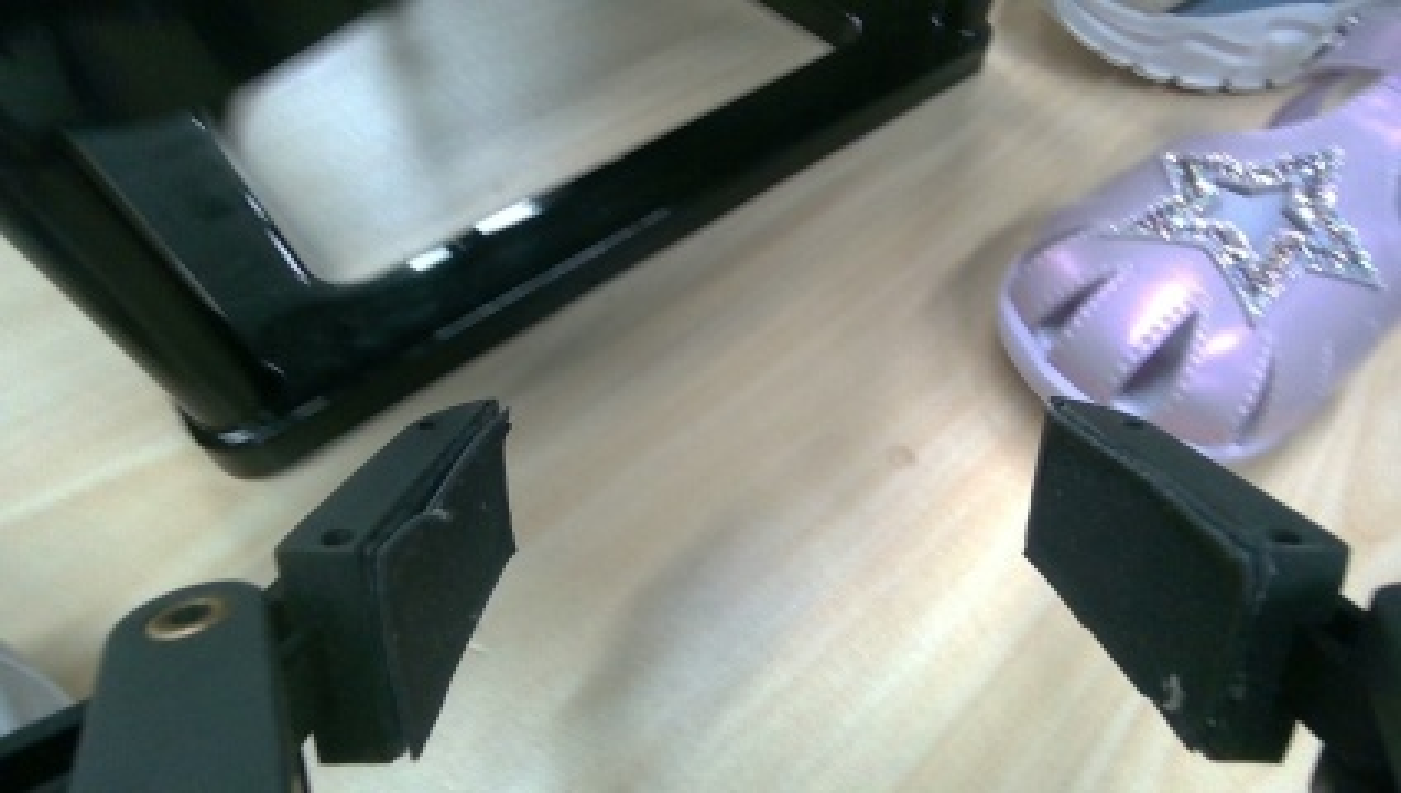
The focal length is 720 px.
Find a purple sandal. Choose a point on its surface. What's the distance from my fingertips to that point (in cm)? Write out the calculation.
Where the fingertips would meet: at (762, 444), depth ≈ 11.4 cm
Purple sandal: at (1197, 305), depth ≈ 13.9 cm
Ahead = object depth - fingertip depth = 13.9 - 11.4 = 2.5 cm
Right of the fingertips ≈ 8.7 cm
Down from the fingertips ≈ -2.5 cm
Distance = √(ahead² + right² + down²) = √(2.5² + 8.7² + (-2.5)²) = 9.4 cm
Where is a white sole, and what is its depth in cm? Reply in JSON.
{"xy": [1244, 51], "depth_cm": 24.0}
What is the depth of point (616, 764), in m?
0.129
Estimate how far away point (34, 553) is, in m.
0.146
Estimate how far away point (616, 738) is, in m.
0.131
